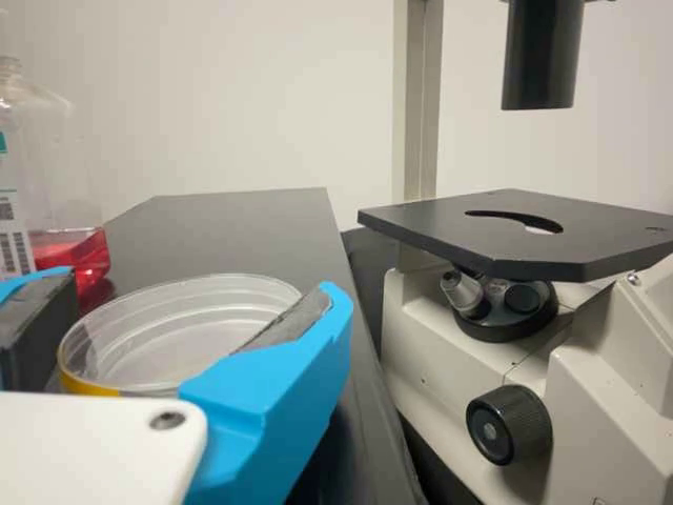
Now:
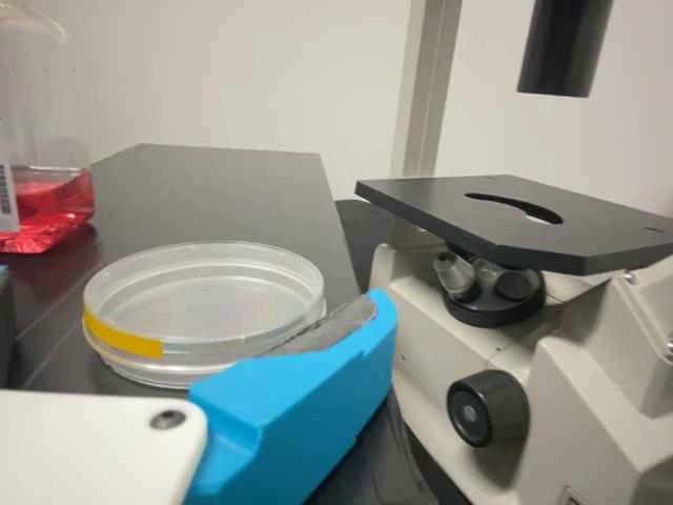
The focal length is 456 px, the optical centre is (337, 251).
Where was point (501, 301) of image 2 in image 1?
[511, 315]
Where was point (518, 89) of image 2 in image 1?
[503, 108]
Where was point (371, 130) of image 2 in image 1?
[376, 159]
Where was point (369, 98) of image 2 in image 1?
[371, 128]
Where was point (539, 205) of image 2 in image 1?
[539, 216]
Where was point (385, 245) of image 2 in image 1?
[393, 270]
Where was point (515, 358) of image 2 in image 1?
[531, 371]
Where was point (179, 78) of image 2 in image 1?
[188, 130]
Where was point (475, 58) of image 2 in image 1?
[470, 78]
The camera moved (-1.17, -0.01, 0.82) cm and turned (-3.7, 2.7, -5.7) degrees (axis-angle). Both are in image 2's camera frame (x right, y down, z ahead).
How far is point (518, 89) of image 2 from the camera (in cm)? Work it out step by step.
Same point in image 1: (503, 108)
Lens distortion: small
With the camera's turn undone = (503, 108) rotated by (3.7, -2.7, 5.7) degrees = (497, 94)
Disparity in x = 497 - 518 = -21 px
Pixels from centre = 497 - 337 = 160 px
Depth = (focal length × move right - pixels from centre × move ahead) / disparity = (456 × (-1.17) - 160 × 0.82) / (-21) = (-533.52 - 131.2) / (-21) = -664.72 / (-21) = 31.7 cm
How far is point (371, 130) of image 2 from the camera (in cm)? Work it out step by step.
Same point in image 1: (376, 159)
Lens distortion: small
With the camera's turn undone = (376, 159) rotated by (3.7, -2.7, 5.7) degrees = (365, 132)
Disparity in x = 365 - 371 = -6 px, too small to triangulate
Depth by eye ≈ 109.5 cm
